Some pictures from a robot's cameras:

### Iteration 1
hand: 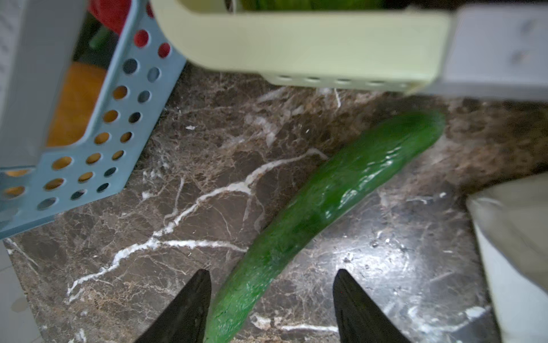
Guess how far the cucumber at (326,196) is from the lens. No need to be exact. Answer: 10 cm.

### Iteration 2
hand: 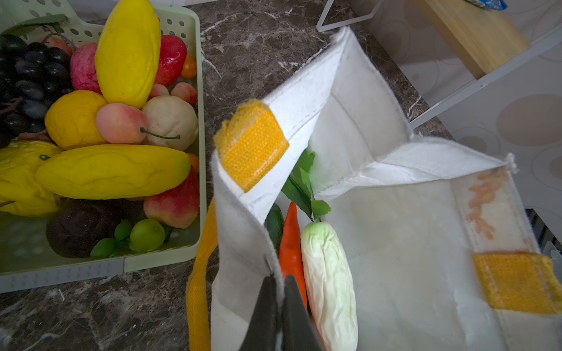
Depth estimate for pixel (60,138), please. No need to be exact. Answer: 20 cm.
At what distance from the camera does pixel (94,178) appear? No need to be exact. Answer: 17 cm.
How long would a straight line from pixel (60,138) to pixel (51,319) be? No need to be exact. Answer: 17 cm.
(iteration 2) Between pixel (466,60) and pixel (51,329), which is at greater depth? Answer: Pixel (466,60).
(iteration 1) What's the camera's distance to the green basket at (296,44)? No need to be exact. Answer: 4 cm.
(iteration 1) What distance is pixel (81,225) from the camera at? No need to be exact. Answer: 19 cm.
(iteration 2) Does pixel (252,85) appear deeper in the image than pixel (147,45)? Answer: Yes.
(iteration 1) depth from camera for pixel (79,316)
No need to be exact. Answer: 21 cm.
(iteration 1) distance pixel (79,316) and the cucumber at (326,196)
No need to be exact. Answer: 30 cm.
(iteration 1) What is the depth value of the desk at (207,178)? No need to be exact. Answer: 14 cm.
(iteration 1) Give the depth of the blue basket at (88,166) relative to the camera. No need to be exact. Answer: 11 cm.
